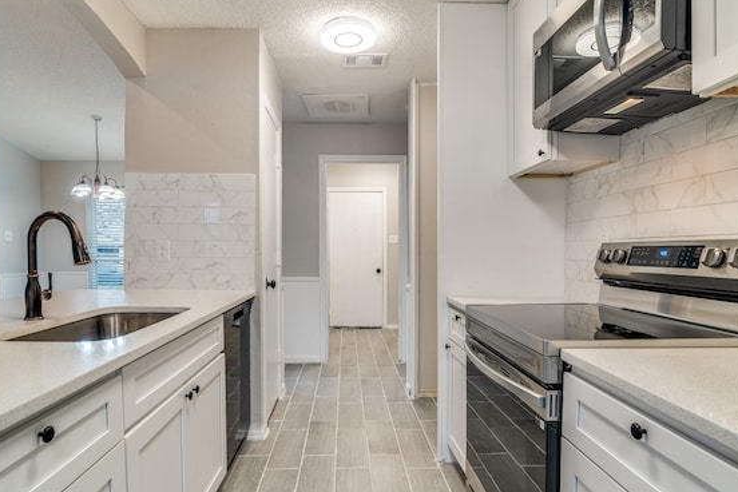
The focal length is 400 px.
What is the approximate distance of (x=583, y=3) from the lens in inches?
54.1

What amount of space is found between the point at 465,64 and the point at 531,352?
5.30ft

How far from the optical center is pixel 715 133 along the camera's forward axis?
52.2 inches

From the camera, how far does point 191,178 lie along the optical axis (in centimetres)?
237

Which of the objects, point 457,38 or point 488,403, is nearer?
point 488,403

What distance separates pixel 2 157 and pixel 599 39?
623 centimetres

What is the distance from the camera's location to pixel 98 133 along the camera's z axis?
453 cm

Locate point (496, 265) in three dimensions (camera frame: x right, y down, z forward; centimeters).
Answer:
(67, 10, 215)

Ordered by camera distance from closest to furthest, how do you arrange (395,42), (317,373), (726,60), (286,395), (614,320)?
(726,60)
(614,320)
(395,42)
(286,395)
(317,373)

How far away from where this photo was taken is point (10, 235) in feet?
15.8

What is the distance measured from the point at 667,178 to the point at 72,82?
4.04 meters

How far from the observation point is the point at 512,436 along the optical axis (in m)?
1.24

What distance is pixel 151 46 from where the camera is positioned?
92.2 inches

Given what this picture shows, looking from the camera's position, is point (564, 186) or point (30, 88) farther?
point (30, 88)

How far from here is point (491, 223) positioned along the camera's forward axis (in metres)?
2.15

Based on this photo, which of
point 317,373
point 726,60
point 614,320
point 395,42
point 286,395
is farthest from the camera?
point 317,373

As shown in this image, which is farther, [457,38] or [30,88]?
[30,88]

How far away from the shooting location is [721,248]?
1.18 m

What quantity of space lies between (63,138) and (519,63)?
516 cm

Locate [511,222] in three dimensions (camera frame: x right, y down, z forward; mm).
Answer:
(747, -121, 2155)

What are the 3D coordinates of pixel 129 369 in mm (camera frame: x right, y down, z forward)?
(-624, 322, 1004)

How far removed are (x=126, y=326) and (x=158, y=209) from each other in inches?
34.6

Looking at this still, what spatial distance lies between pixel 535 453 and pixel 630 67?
3.61 feet
